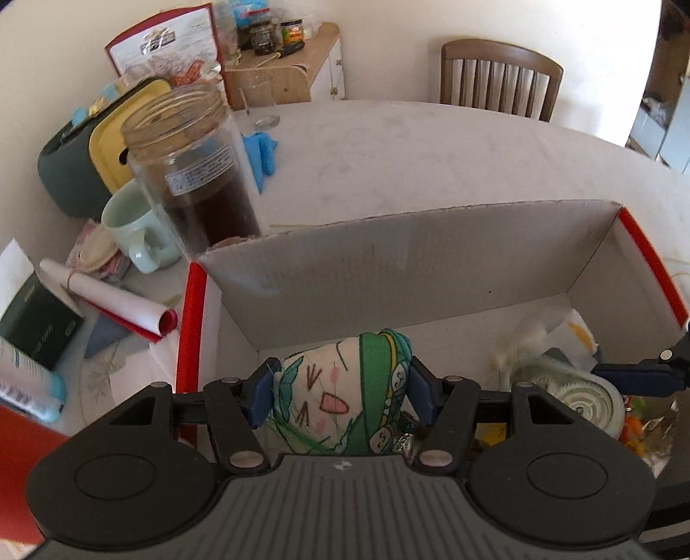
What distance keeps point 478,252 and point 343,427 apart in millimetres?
128

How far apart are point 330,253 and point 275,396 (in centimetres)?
7.8

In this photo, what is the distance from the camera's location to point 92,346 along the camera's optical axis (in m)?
0.250

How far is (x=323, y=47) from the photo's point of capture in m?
0.690

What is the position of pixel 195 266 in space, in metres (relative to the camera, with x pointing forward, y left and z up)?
(0.153, 0.075, 0.010)

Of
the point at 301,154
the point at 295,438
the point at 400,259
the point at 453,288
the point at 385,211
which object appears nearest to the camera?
the point at 295,438

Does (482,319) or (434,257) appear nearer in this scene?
(434,257)

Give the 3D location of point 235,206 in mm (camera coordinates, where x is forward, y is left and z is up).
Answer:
(174, 61, 46)

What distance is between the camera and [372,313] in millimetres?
217

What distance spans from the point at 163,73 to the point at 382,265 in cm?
44.5

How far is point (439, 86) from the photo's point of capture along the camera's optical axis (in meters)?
0.958

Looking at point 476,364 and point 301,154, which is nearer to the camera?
point 476,364

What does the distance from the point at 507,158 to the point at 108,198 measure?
0.502 m

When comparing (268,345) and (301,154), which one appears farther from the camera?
(301,154)

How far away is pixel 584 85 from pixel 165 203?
4.683 ft

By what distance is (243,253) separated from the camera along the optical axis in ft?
0.514

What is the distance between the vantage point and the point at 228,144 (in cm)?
14.7

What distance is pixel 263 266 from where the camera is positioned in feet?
0.544

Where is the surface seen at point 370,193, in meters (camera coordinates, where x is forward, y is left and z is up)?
(0.335, -0.031, 0.100)

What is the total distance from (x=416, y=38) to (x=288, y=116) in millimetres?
734

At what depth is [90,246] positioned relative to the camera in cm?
29.8

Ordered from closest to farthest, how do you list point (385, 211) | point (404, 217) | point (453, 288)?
point (404, 217)
point (453, 288)
point (385, 211)

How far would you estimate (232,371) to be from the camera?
17.3cm
